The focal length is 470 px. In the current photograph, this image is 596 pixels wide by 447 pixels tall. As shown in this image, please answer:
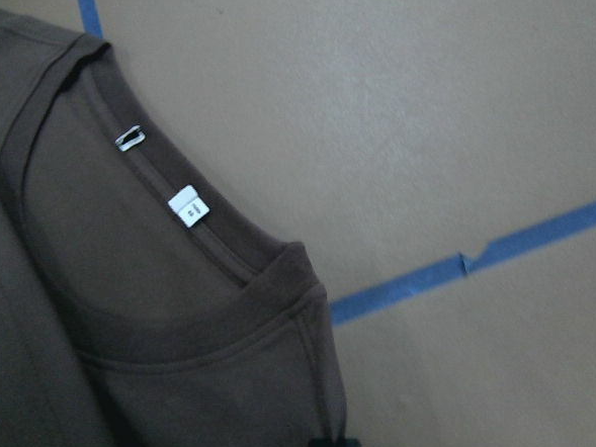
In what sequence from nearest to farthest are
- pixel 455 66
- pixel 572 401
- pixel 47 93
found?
pixel 572 401 → pixel 455 66 → pixel 47 93

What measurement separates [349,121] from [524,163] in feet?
0.280

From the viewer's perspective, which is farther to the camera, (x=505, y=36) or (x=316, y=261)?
(x=505, y=36)

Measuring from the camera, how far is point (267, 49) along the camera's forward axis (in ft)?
0.862

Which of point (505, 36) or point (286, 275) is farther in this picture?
point (505, 36)

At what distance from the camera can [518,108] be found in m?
0.230

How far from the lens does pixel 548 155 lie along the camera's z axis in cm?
21.9

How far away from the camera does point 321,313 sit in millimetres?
203

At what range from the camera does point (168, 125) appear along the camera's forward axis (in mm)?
251

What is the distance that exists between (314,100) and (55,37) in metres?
0.166

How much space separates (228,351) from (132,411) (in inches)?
1.92

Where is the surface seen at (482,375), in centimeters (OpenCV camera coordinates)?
(7.4, 6.1, 19.0)

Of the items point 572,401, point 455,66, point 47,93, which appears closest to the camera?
point 572,401

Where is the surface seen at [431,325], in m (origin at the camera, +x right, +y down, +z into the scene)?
(0.056, 0.043, 0.199)

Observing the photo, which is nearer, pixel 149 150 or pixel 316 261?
pixel 316 261

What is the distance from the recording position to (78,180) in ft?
0.809

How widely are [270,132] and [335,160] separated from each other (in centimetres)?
3.8

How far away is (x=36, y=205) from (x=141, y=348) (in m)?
0.099

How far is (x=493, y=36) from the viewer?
0.248 m

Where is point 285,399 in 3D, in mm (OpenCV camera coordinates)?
(-5, 72, 193)

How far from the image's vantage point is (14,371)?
20.8 centimetres

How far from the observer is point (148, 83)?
0.263 meters

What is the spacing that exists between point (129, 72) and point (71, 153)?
2.27 inches
